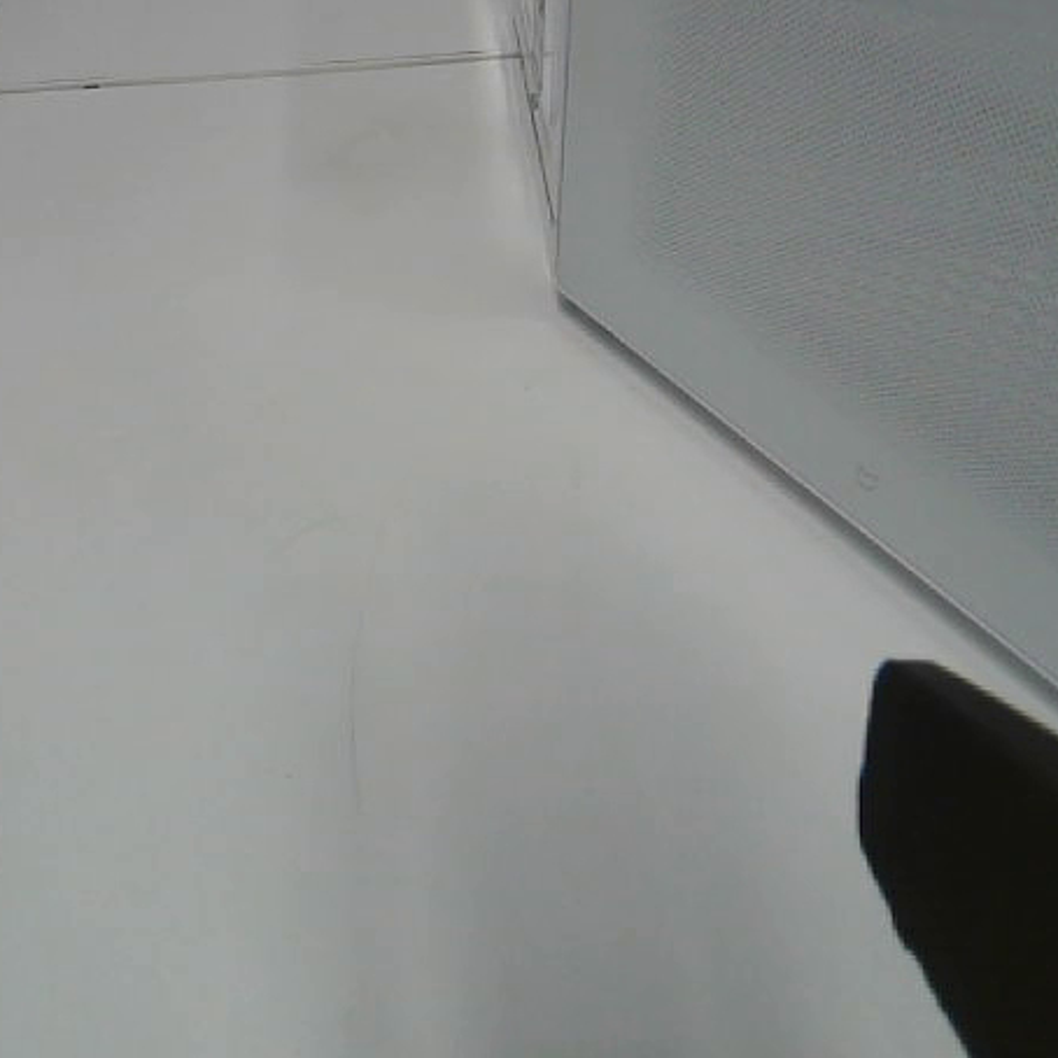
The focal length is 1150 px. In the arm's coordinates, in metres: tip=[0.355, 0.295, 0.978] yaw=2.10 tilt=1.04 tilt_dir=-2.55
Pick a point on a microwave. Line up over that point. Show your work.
Microwave: at (849, 173)
Spot straight below the gripper: below the picture
Gap right in the picture ~ 0.125 m
Gap up in the picture ~ 0.233 m
Picture right, in the arm's axes = (cos(yaw), sin(yaw)) = (cos(2.10), sin(2.10)) = (-0.505, 0.863)
Picture up, in the arm's axes = (-sin(yaw), cos(yaw)) = (-0.863, -0.505)
Move = gap right * picture right + gap up * picture up = 0.125 * (-0.505, 0.863) + 0.233 * (-0.863, -0.505) = (-0.264, -0.010) m
Target = tip + move = (0.355, 0.295) + (-0.264, -0.010) = (0.091, 0.285) m
Length of the move = sqrt((-0.264)**2 + (-0.010)**2) = 0.264 m
Already lined up (within 0.02 m)? 0.264 >= 0.02, so no
